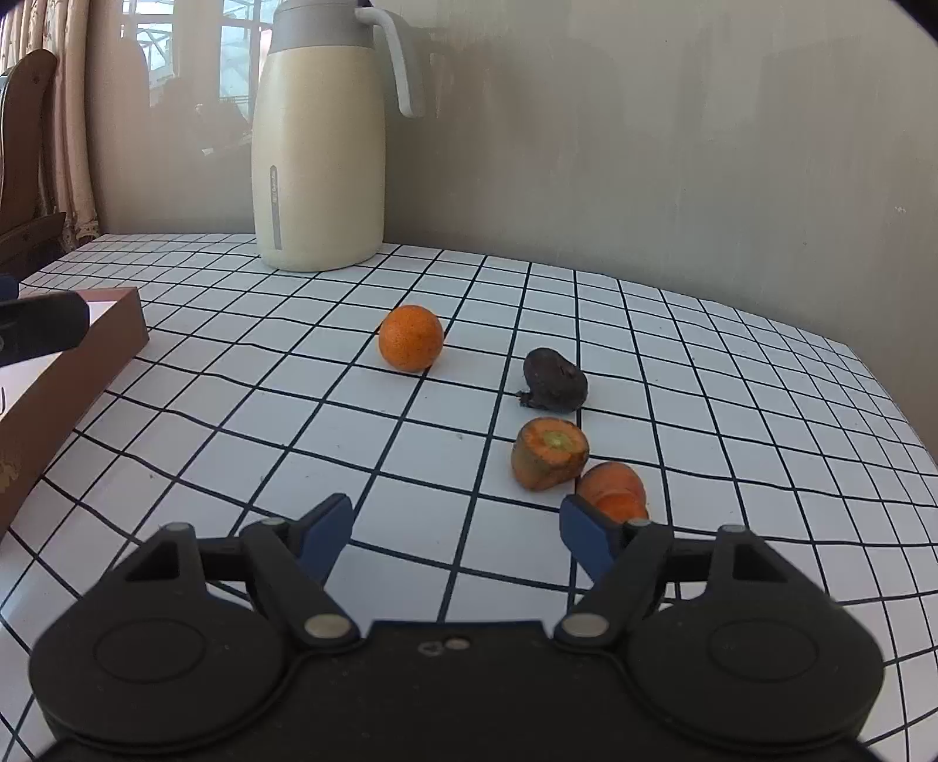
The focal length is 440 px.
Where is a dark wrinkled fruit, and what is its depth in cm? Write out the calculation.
Position in the image: (554, 380)
Edge pixels: (522, 373), (587, 389)
Apparent span = sqrt((587 - 522)**2 + (389 - 373)**2) = 67 px
Actual span ~ 3.7 cm
Distance from the camera = focal length * actual span / apparent span = 440 * 3.7 / 67 = 24.3 cm
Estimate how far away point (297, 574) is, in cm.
6.9
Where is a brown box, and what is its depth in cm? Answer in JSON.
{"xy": [88, 364], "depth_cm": 20.6}
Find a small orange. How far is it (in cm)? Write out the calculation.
Position in the image: (411, 339)
Edge pixels: (390, 366), (430, 311)
Apparent span = sqrt((430 - 390)**2 + (366 - 311)**2) = 68 px
Actual span ~ 4.0 cm
Distance from the camera = focal length * actual span / apparent span = 440 * 4.0 / 68 = 25.9 cm
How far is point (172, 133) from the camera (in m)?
0.450
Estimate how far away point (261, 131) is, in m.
0.314
